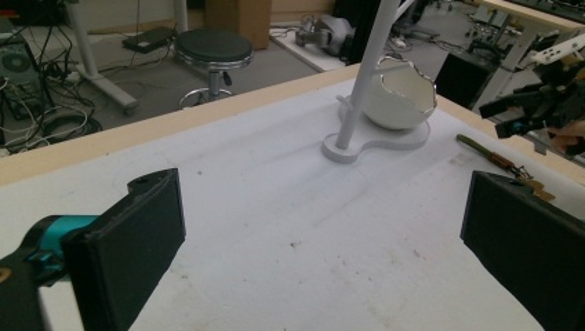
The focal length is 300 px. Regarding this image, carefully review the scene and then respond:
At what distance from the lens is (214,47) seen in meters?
1.182

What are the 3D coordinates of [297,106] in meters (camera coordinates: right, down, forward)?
(0.009, -0.110, 0.563)

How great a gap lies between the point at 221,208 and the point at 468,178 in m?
0.389

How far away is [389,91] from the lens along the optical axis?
460 millimetres

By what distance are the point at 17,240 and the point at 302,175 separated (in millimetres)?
315

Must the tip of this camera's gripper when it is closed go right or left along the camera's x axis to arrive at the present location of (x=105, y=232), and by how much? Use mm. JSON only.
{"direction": "left", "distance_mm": 44}

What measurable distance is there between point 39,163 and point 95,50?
6.528 ft

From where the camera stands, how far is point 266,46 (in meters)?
2.482

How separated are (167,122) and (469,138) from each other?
21.13 inches

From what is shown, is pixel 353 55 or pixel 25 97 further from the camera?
pixel 353 55

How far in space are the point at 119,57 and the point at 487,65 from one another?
242.7 centimetres

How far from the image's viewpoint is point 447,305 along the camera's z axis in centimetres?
30.7

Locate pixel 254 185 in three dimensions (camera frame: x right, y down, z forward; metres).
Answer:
(-0.050, 0.026, 0.393)

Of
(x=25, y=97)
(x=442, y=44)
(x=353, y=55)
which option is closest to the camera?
(x=25, y=97)

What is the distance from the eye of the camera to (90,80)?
5.198ft

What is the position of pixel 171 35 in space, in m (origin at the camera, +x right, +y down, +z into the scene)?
(-0.877, -0.947, 2.159)

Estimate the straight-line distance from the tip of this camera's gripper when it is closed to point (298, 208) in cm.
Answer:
26.4

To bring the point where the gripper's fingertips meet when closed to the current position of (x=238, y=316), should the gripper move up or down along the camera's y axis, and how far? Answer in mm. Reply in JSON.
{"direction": "down", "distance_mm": 128}

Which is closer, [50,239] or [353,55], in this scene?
[50,239]

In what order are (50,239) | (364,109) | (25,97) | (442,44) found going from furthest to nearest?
(442,44)
(25,97)
(364,109)
(50,239)

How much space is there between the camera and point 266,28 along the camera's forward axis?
2.397m

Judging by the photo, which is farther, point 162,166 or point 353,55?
point 353,55

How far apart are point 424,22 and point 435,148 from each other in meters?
4.265

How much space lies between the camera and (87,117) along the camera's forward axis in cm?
139.8

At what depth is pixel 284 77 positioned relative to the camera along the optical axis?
2.129m

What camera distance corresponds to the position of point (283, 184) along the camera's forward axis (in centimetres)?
40.3

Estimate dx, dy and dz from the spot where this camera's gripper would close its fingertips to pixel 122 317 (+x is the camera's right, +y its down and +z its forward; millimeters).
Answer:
(-43, 22, -55)
